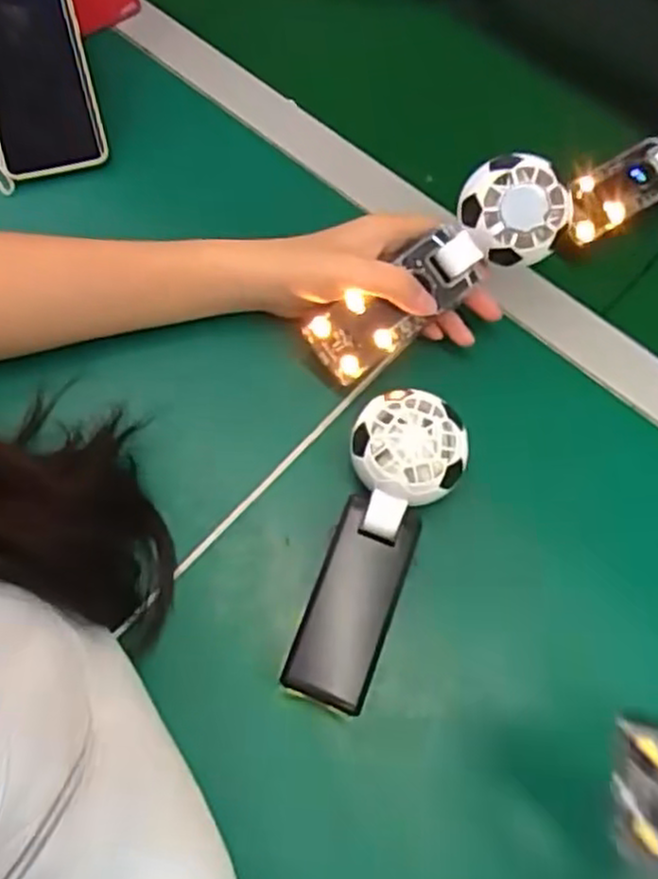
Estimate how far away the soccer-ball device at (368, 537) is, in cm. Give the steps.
Edges: (431, 393), (302, 696)
Real span ~ 17.5 cm
Span in the image = sqrt((431 - 302)**2 + (696 - 393)**2) = 329 px
Focal length ~ 750 px
Depth = focal length * real span / span in the image = 750 * 17.5 / 329 = 39.9 cm
